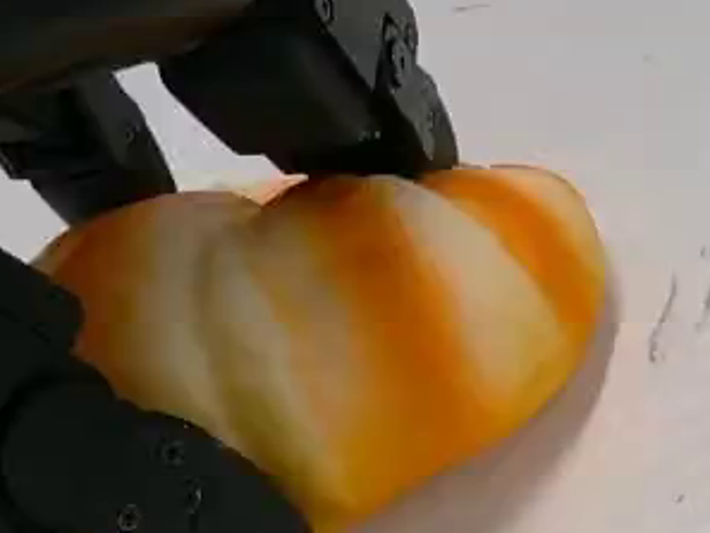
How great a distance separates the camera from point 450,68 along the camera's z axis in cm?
25.8

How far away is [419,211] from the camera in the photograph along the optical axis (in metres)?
0.145

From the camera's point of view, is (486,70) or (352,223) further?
(486,70)

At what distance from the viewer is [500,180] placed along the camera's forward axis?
0.160 m

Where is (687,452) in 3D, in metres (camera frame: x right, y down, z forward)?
(0.050, 0.028, 0.147)

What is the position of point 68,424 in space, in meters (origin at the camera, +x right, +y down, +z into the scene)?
(-0.030, 0.016, 0.096)

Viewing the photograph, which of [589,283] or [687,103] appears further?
[687,103]

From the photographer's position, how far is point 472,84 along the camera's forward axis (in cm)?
24.8

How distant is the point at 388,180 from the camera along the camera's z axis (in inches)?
5.80

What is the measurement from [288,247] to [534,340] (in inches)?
1.64

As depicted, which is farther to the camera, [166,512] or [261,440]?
[261,440]

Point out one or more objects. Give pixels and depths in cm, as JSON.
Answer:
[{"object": "bread", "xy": [369, 321], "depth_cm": 14.0}]

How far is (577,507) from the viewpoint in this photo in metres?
0.145

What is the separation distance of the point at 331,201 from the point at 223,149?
0.128m

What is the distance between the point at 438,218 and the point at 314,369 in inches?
1.21

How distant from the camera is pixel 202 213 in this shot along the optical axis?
14.4 centimetres

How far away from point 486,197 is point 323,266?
31 mm

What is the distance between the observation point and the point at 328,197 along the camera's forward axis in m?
0.146
